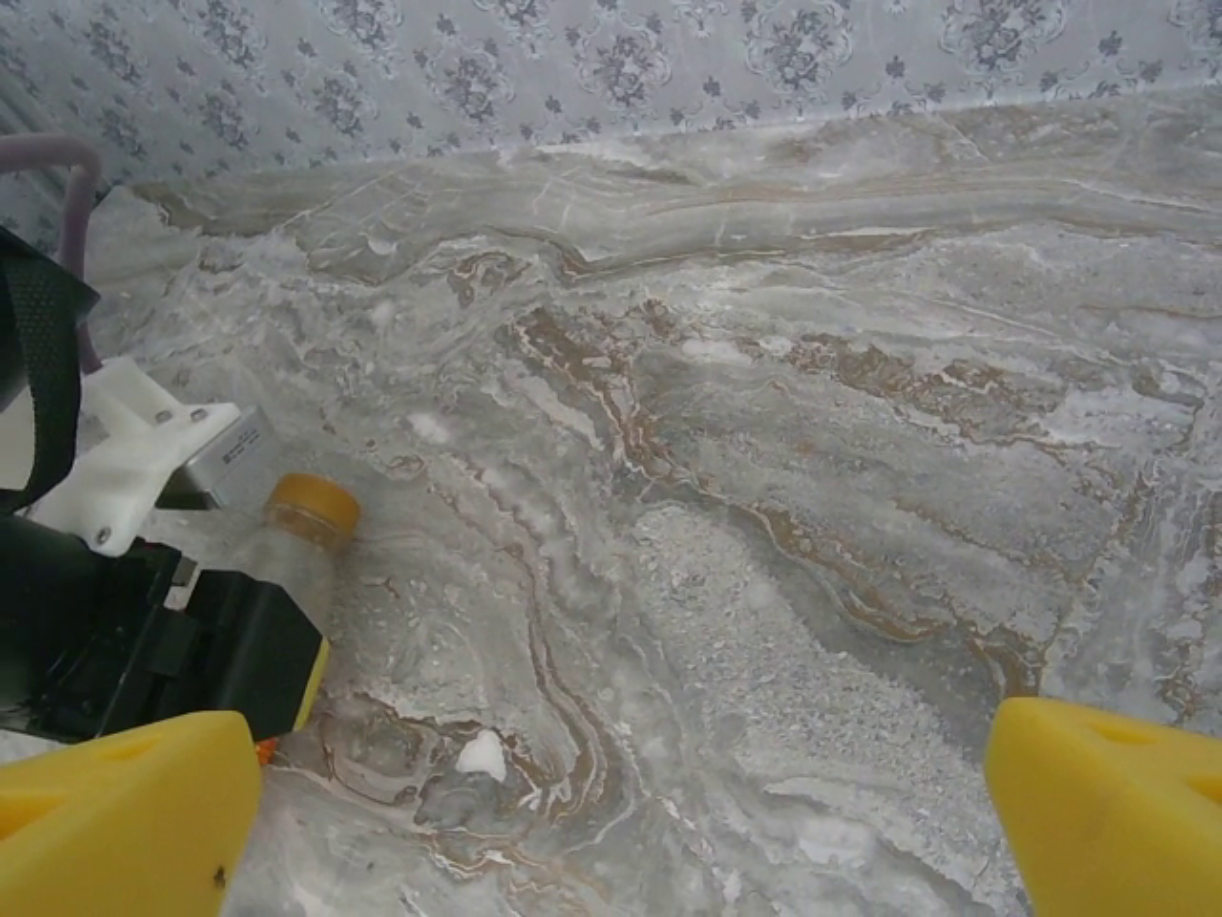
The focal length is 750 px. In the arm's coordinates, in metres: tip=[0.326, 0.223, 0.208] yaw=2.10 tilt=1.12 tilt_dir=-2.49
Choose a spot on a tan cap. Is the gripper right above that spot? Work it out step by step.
Tan cap: at (308, 491)
Going straight down, the gripper lands: below the picture
Offset right in the picture ≈ -0.180 m
Offset up in the picture ≈ 0.168 m
Picture right, in the arm's axes = (cos(yaw), sin(yaw)) = (cos(2.10), sin(2.10)) = (-0.505, 0.863)
Picture up, in the arm's axes = (-sin(yaw), cos(yaw)) = (-0.863, -0.505)
Move = offset right * picture right + offset up * picture up = -0.180 * (-0.505, 0.863) + 0.168 * (-0.863, -0.505) = (-0.054, -0.240) m
Target = tip + move = (0.326, 0.223) + (-0.054, -0.240) = (0.272, -0.017) m
Length of the move = sqrt((-0.054)^2 + (-0.240)^2) = 0.246 m
Lined up (within 0.02 m)? 0.246 >= 0.02, so no
